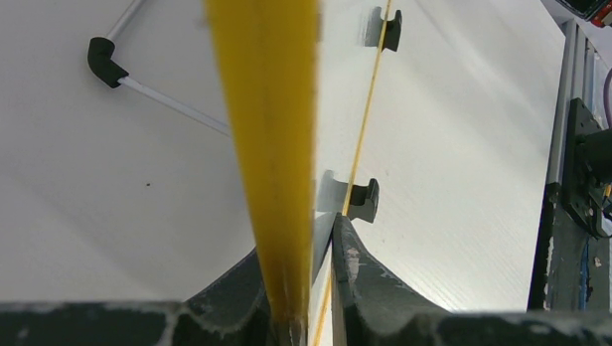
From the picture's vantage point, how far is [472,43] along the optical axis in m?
0.433

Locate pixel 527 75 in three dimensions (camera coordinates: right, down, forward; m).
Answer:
(0.259, -0.115, 0.491)

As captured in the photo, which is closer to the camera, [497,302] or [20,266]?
[20,266]

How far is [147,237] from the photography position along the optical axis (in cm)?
19.8

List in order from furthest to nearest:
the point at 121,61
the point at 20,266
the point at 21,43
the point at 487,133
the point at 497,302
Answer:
the point at 487,133, the point at 497,302, the point at 121,61, the point at 21,43, the point at 20,266

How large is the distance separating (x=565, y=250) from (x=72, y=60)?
44.7cm

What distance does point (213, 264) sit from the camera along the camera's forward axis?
0.697 ft

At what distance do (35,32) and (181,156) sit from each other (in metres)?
0.085

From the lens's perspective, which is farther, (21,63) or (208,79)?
(208,79)

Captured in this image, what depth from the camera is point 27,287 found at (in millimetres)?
167

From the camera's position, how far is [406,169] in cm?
31.8

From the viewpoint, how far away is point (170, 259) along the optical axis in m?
0.201

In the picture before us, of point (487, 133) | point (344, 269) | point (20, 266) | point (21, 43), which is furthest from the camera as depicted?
point (487, 133)

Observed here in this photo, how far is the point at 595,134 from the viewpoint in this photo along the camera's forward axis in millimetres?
490

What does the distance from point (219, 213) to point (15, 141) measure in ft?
0.307

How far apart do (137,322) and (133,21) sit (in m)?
0.222

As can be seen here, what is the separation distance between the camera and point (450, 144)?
361 mm

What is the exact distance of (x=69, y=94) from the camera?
0.635 ft

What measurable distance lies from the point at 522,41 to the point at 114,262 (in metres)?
0.515

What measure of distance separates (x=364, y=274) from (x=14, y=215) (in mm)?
150

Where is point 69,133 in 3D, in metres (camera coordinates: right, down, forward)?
(-0.105, -0.017, 0.190)

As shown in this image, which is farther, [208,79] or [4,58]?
[208,79]

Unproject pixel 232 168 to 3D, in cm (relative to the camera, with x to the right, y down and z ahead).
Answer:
(-3.9, -0.3, 23.3)
